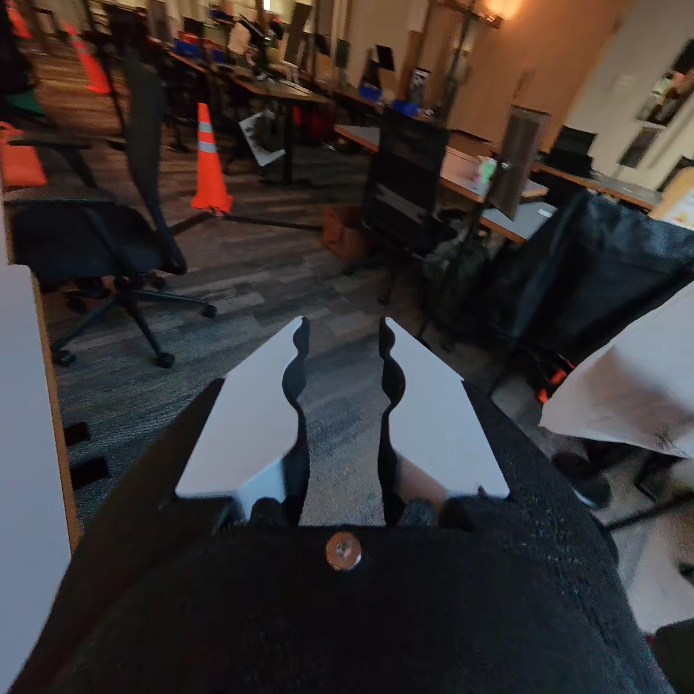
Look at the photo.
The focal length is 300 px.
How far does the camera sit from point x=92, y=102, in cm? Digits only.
412.1
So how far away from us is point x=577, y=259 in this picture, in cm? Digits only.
100.3
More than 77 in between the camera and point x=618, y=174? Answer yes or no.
Yes.
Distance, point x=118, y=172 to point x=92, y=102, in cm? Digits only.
269.3
